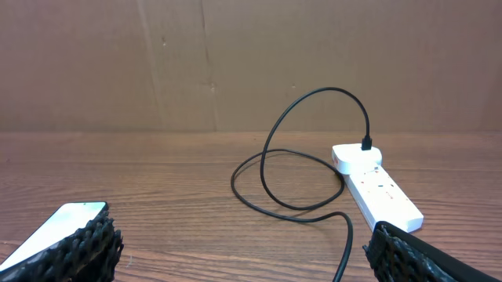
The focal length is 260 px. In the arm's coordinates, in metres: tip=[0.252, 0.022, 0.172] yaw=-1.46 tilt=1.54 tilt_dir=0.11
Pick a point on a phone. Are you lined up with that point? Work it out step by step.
Phone: at (70, 218)
Going straight down, the gripper lands: below the picture
Error right in the picture ~ -0.272 m
Error up in the picture ~ 0.210 m
Picture right, in the arm's axes = (cos(yaw), sin(yaw)) = (cos(-1.46), sin(-1.46)) = (0.111, -0.994)
Picture up, in the arm's axes = (-sin(yaw), cos(yaw)) = (0.994, 0.111)
Move = error right * picture right + error up * picture up = -0.272 * (0.111, -0.994) + 0.210 * (0.994, 0.111) = (0.179, 0.294) m
Goal = tip + move = (0.252, 0.022) + (0.179, 0.294) = (0.431, 0.316) m
Distance to move = sqrt(0.179**2 + 0.294**2) = 0.344 m
Lined up (within 0.02 m)? 0.344 >= 0.02, so no
